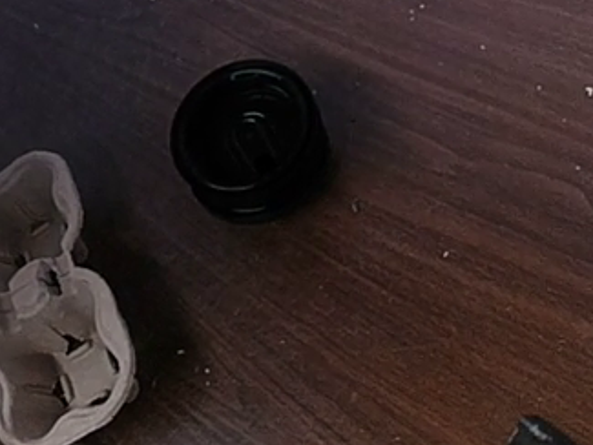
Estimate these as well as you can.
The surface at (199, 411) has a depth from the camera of 34.0 centimeters.
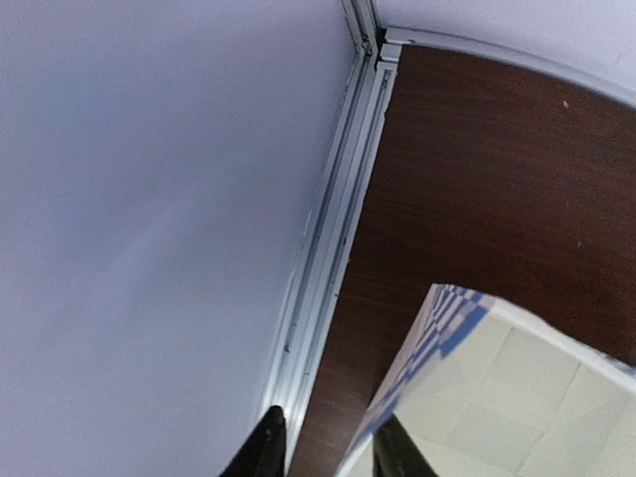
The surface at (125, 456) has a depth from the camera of 15.5 centimeters.
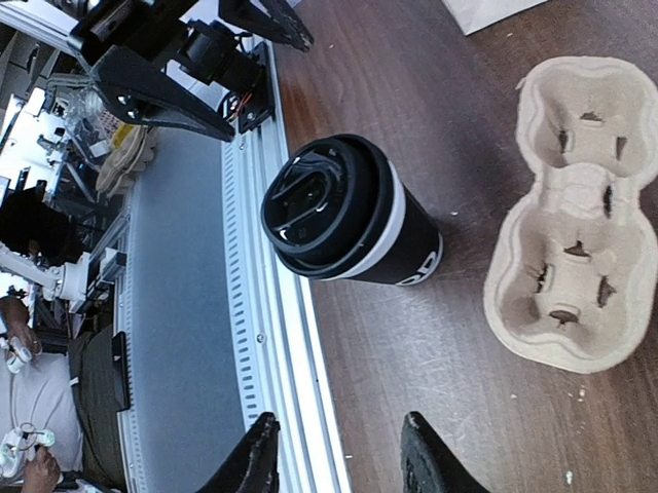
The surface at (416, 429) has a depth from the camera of 7.9 centimeters.
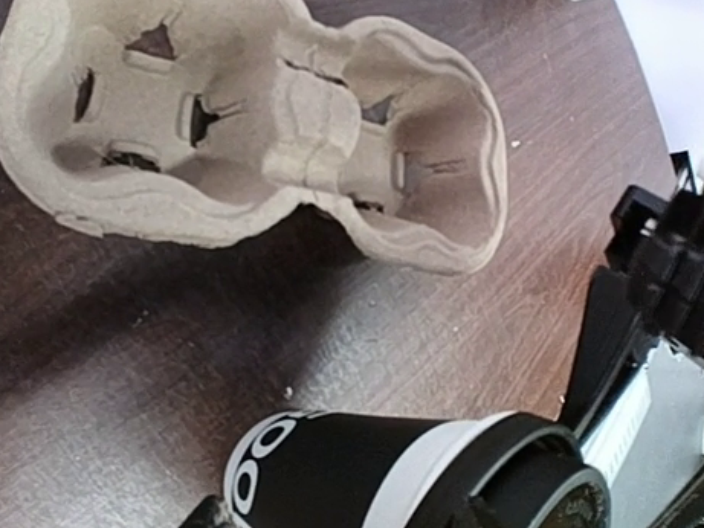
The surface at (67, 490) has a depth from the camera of 14.8 centimeters.
